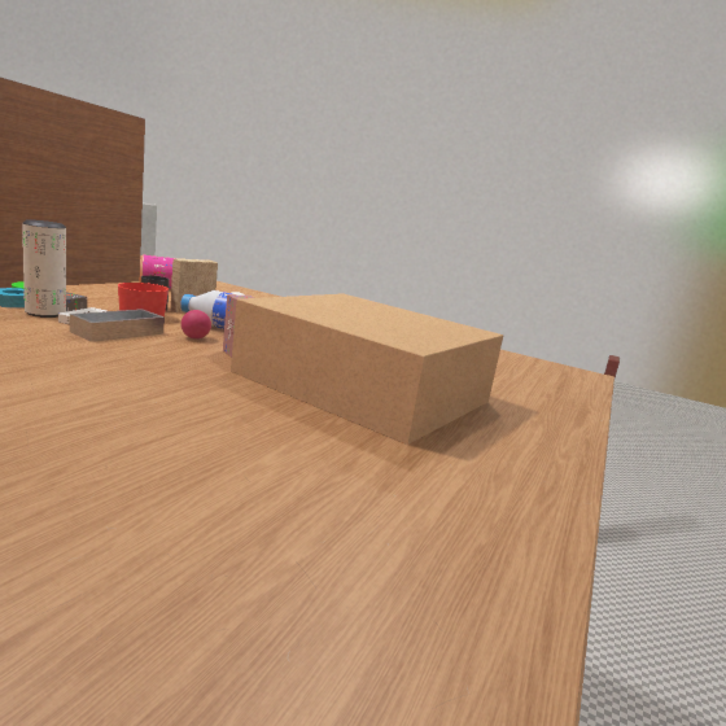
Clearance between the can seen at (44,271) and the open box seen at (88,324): 7.7 centimetres
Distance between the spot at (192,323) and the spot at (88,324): 13.1 centimetres
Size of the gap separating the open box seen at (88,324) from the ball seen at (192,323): 2.6 centimetres
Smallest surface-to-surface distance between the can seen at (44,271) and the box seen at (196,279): 17.2 centimetres
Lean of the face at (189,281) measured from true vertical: 0°
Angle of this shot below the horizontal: 15°
